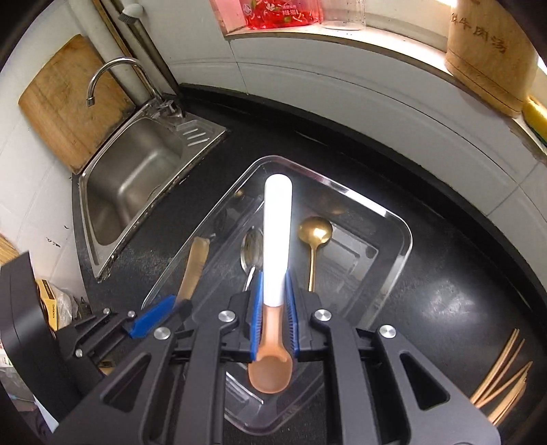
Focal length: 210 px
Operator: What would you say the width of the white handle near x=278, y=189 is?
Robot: ~1.6 centimeters
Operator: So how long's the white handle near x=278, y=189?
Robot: ~8.6 centimeters
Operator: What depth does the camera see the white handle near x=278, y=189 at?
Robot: ~13.8 centimeters
